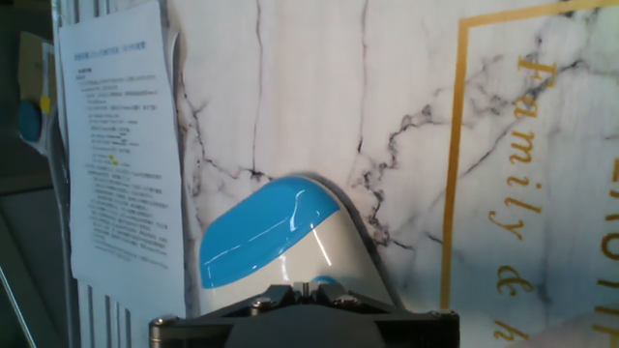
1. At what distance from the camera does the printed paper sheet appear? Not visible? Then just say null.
Looks like 444 mm.
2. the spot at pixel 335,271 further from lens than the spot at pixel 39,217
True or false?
False.
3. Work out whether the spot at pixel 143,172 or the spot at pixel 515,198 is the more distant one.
My answer is the spot at pixel 143,172.
